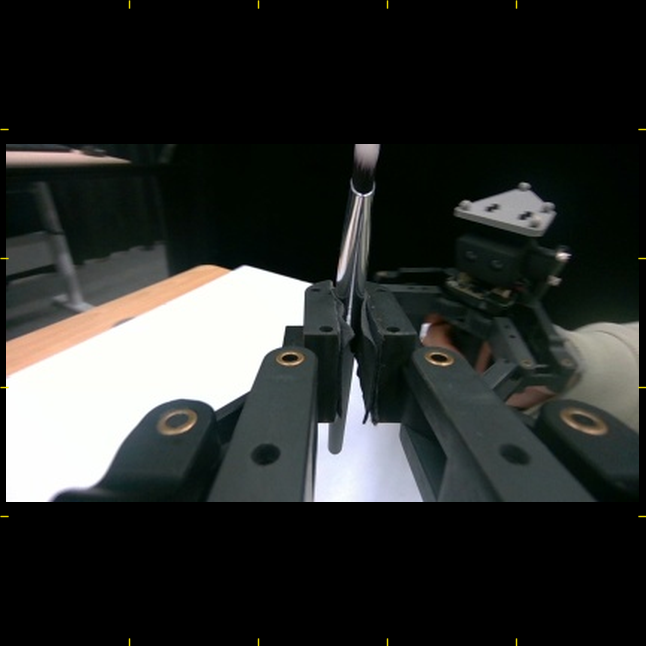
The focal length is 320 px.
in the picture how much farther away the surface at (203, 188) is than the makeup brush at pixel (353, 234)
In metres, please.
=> 1.153
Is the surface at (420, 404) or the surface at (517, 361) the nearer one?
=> surface at (420, 404)
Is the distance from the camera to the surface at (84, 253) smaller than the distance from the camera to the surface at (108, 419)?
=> No
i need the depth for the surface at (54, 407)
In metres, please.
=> 0.294
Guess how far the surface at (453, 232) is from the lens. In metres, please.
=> 0.838
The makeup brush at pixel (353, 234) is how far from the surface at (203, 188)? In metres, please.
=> 1.338
